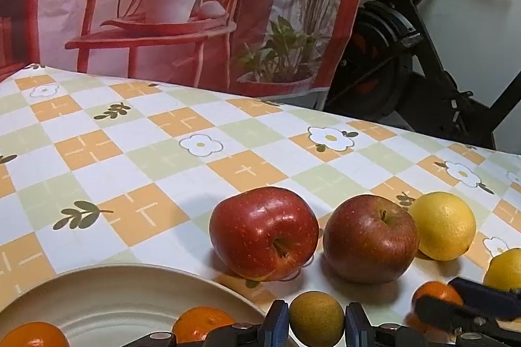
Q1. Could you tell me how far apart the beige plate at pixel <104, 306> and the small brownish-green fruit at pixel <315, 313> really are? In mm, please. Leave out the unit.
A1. 128

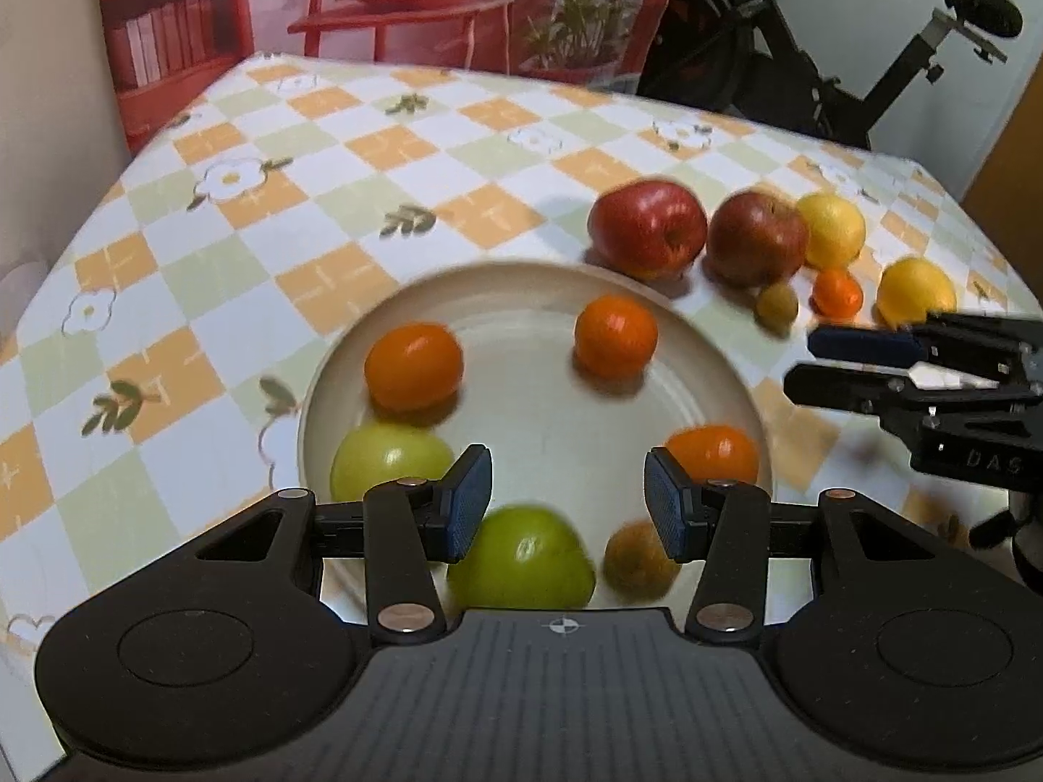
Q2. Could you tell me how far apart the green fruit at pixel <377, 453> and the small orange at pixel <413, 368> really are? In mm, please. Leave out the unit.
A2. 53

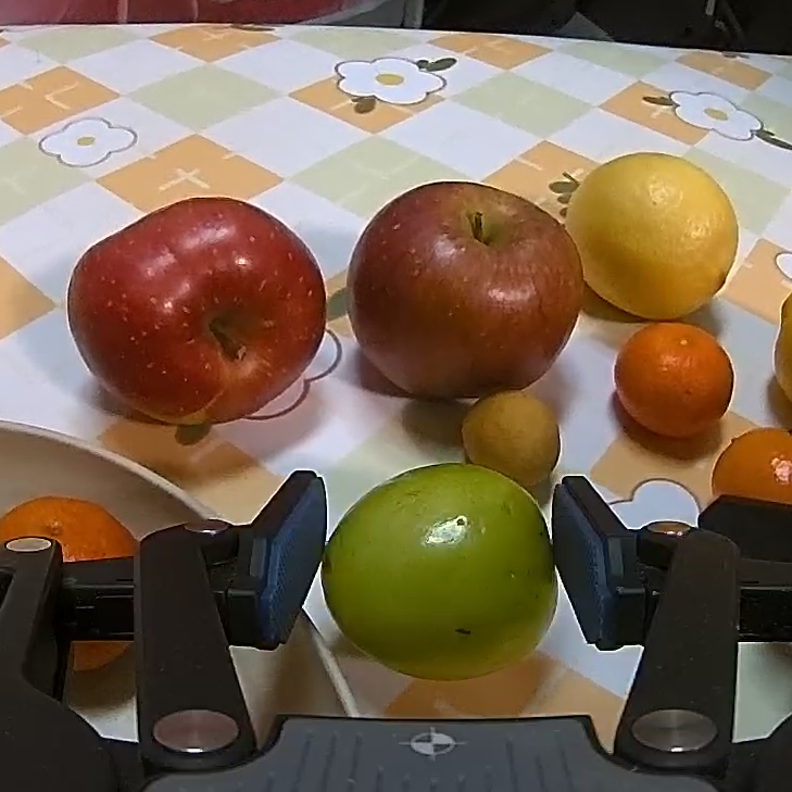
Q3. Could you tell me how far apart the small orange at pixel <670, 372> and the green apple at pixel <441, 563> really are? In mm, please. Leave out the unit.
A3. 116

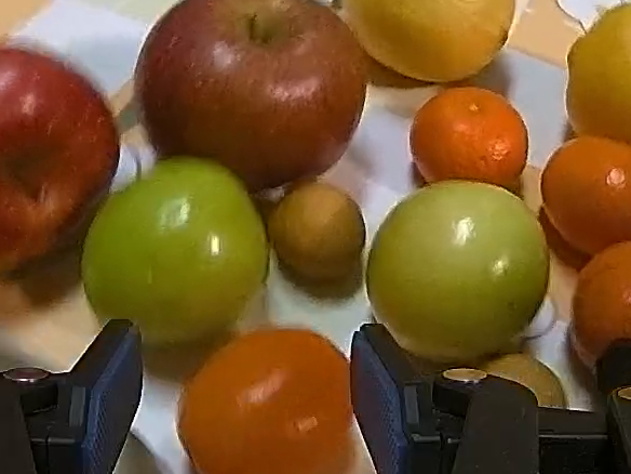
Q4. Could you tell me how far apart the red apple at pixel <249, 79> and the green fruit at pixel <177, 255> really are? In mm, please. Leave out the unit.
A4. 52

